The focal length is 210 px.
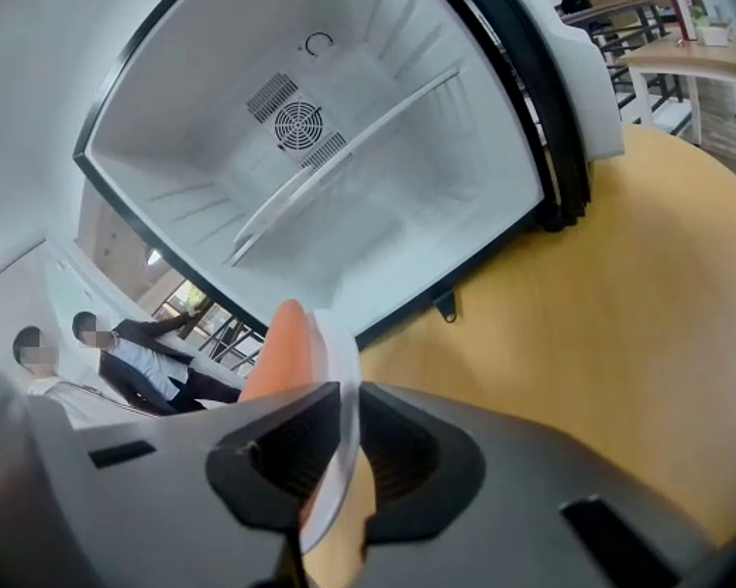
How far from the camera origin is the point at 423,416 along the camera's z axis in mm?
72

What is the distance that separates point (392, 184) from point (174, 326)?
5.487ft

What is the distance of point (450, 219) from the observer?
0.294 metres

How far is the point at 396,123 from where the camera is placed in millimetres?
307

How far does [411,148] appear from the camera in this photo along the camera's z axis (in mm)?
335

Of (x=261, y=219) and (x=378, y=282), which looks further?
(x=378, y=282)

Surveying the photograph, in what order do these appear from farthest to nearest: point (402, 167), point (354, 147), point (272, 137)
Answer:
point (402, 167), point (272, 137), point (354, 147)

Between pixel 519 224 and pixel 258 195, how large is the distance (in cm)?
41.4

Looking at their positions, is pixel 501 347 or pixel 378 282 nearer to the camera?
pixel 501 347

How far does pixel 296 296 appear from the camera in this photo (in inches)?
12.47

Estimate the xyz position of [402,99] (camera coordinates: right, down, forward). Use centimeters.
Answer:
(6.4, -31.9, 27.3)

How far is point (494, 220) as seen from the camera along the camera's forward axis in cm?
23.7

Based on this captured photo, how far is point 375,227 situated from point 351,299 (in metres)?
0.166

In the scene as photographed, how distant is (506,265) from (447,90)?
0.231 metres

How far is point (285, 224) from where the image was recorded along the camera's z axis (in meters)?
0.377

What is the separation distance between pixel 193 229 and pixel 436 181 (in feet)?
1.341

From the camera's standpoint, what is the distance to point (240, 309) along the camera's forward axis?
23.4 cm

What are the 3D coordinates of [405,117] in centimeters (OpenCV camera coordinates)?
(7.1, -30.5, 30.2)

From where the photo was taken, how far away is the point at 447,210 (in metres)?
0.310

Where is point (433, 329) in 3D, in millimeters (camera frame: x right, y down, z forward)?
(84, 45, 268)

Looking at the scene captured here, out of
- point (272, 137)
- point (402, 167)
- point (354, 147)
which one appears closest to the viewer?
point (354, 147)

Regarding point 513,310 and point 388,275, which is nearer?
point 513,310

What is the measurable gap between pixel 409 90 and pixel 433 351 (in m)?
0.381
